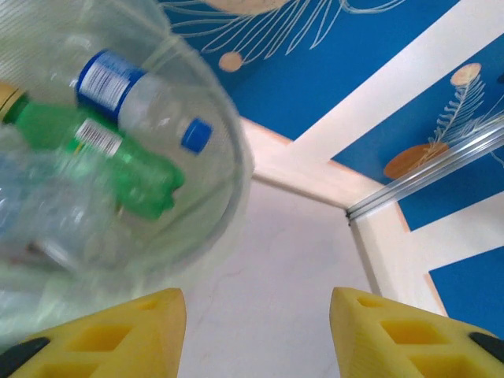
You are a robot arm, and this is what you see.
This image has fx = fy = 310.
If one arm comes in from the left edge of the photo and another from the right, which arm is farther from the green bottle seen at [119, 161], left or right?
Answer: right
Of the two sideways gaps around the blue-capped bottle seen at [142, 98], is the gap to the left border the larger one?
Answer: no
